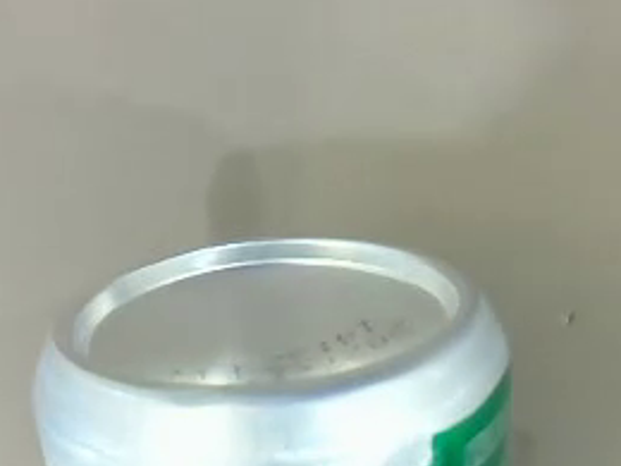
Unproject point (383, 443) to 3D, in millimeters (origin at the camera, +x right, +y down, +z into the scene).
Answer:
(7, 21, 83)

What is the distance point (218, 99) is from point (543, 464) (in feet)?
0.271

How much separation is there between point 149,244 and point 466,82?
0.059m

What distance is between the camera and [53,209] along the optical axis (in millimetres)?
144

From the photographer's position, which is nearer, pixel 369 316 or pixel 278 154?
pixel 369 316

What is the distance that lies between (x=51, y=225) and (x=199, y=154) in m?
0.032

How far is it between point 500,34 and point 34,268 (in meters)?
0.089

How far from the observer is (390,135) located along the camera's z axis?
0.419 ft

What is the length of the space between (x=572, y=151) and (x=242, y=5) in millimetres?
53

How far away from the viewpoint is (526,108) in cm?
12.2

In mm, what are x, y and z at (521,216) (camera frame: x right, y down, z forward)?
(32, -3, 128)

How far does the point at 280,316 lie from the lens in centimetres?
10.2

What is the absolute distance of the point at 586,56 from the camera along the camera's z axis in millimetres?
117

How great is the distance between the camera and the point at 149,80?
13.2cm

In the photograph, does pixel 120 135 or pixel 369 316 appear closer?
pixel 369 316

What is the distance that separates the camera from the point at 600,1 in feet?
0.373

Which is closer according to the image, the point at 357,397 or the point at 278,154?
the point at 357,397

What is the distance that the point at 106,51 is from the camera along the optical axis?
13.2 cm

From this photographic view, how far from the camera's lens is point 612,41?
0.115 m

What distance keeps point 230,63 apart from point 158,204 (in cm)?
2.7

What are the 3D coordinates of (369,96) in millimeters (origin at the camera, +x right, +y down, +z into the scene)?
(9, -20, 126)
